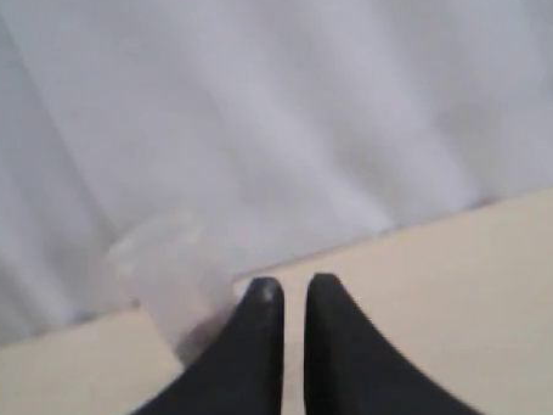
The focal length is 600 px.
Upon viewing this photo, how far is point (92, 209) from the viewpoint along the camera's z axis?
26.70 inches

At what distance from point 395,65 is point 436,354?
27.3cm

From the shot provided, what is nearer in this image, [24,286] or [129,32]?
[129,32]

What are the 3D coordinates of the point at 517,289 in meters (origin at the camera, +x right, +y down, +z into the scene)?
(0.212, 0.071, 0.535)

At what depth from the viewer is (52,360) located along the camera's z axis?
2.401 ft

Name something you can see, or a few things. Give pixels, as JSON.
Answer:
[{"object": "clear container", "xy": [171, 280]}]

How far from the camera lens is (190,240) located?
0.480 meters

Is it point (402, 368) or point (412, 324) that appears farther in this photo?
point (412, 324)

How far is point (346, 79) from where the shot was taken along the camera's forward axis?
0.591 metres

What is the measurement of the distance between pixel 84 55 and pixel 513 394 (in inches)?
18.88

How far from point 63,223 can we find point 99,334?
0.154 meters

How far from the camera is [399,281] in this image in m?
0.611

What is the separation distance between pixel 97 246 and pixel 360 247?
307mm

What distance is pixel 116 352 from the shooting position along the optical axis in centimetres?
69.6

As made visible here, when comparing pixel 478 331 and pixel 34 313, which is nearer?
pixel 478 331

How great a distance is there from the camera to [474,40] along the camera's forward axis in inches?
22.48

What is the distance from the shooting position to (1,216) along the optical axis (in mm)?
687

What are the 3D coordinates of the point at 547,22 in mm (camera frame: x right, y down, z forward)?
(254, -173, 562)
